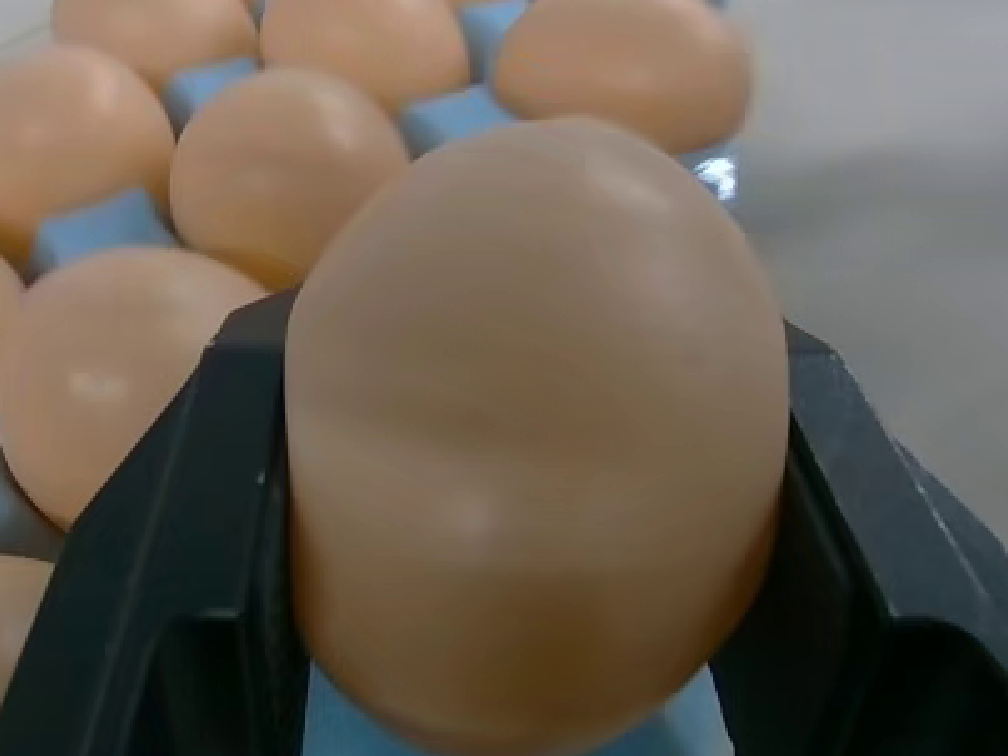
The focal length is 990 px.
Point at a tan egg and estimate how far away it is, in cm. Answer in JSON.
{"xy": [539, 341], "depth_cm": 6.4}
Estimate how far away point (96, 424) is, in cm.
12.0
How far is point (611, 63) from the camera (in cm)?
18.5
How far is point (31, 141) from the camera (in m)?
0.17
